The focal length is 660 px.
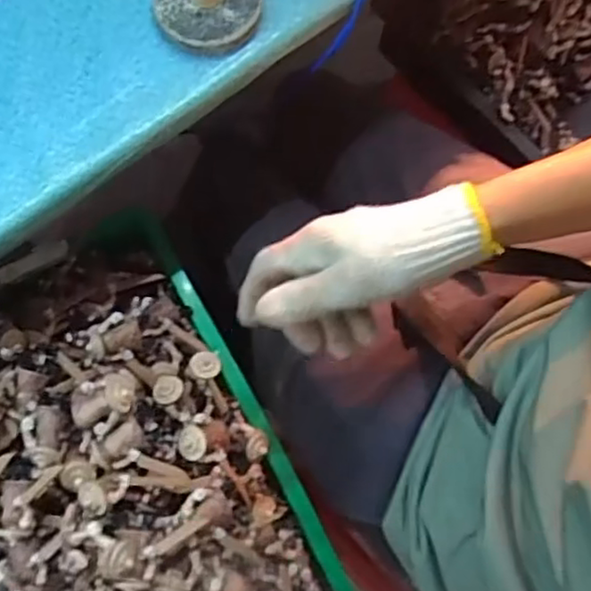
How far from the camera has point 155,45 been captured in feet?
1.555

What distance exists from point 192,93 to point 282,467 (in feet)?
1.099

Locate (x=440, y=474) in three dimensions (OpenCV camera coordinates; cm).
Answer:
(9.8, 12.7, 49.7)

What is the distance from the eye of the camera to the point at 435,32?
776mm

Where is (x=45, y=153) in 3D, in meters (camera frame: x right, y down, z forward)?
(-0.177, -0.100, 0.445)

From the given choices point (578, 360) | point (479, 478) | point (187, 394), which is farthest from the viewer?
point (187, 394)

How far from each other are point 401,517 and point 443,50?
1.699 feet

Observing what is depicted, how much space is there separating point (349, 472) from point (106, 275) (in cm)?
28.0

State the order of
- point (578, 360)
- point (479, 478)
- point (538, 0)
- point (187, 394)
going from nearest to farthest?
point (578, 360), point (479, 478), point (187, 394), point (538, 0)

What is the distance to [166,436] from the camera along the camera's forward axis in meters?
0.576

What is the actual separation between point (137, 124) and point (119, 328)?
0.194m

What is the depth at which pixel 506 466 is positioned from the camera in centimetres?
44.1

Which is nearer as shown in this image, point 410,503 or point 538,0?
point 410,503

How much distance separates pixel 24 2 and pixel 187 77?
13.7 centimetres

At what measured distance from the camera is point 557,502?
373 mm

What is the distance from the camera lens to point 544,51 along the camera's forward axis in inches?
31.15

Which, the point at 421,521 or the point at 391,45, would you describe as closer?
the point at 421,521

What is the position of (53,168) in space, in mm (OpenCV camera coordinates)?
(-171, -90, 444)

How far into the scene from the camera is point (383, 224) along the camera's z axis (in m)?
0.440

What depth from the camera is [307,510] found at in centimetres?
60.2

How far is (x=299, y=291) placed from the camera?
0.443 m

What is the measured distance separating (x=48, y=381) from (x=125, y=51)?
0.273 metres

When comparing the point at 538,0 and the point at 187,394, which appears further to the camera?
the point at 538,0
